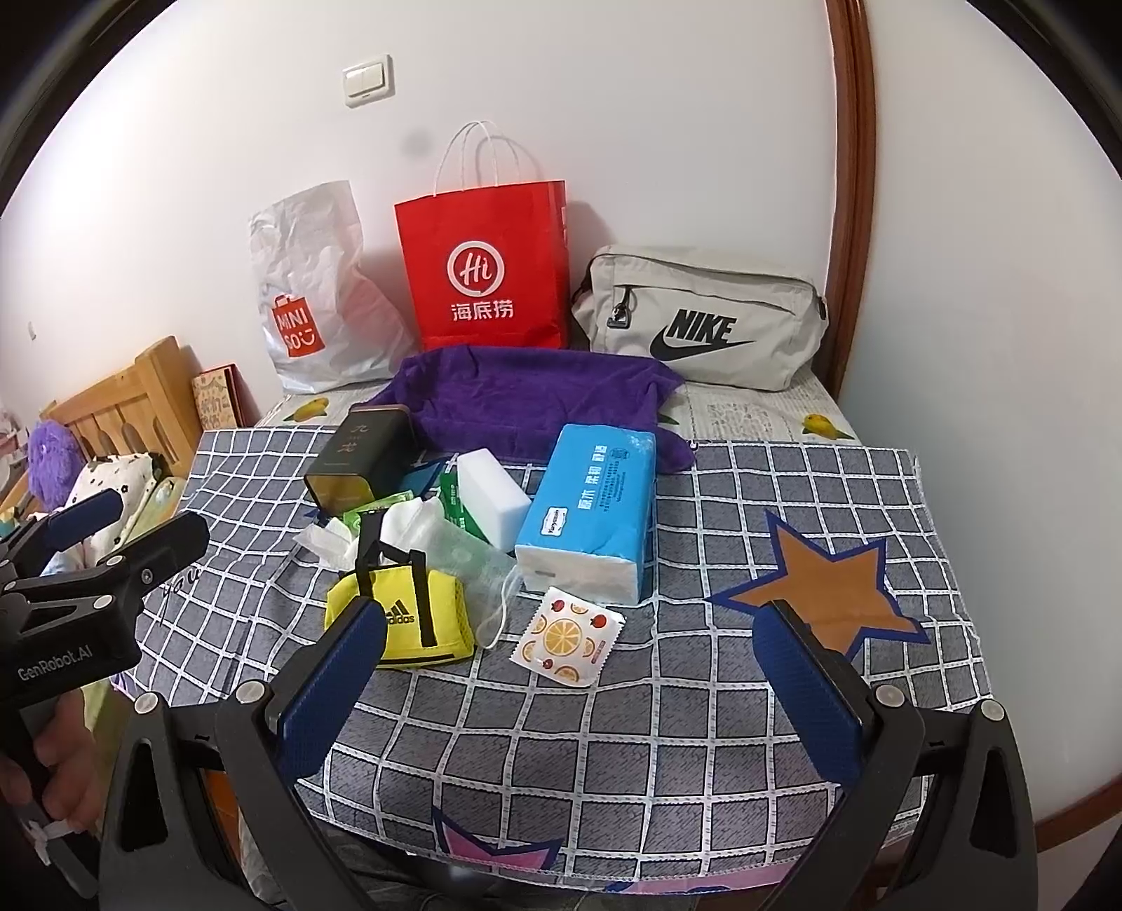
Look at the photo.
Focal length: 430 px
further back: the tissue pack at column 582, row 539 or the purple towel at column 508, row 403: purple towel
closer to camera (the white sponge block at column 492, row 497 vs the yellow pouch at column 426, row 634): yellow pouch
the tissue pack at column 582, row 539 real width (meters): 0.089
